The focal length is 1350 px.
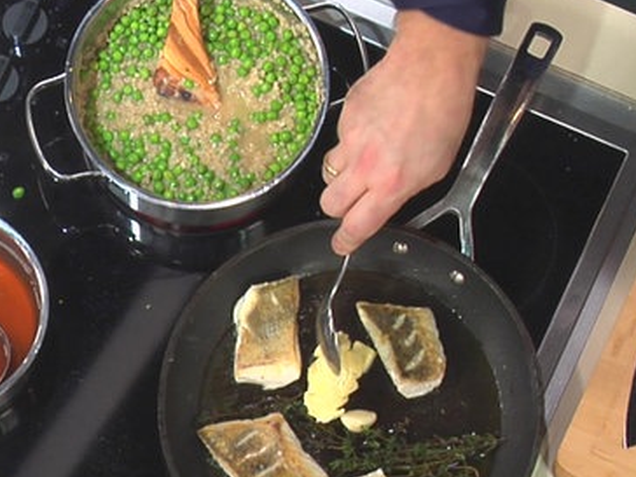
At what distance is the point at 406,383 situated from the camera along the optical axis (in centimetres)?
155

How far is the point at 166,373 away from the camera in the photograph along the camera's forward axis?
59.7 inches

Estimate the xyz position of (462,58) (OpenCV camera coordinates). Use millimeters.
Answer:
(152, -190, 1436)

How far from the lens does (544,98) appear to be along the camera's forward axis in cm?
172

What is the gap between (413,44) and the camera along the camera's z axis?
143 cm

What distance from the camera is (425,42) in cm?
143

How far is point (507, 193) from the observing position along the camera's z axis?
169 centimetres

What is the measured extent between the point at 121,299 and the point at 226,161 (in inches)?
8.2

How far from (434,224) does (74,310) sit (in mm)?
449

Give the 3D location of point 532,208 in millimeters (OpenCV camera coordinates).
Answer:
(265, -37, 1684)

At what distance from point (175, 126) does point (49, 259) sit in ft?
0.73

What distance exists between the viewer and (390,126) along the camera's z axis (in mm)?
1435

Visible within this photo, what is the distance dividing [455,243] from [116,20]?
497 millimetres

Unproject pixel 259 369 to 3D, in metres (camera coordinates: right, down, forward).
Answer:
(-0.07, 0.15, 1.54)

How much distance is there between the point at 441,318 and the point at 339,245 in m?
0.19

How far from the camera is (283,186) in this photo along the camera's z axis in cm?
157

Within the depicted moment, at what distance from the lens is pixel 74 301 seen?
1612 mm

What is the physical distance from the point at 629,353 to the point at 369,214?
0.34 m
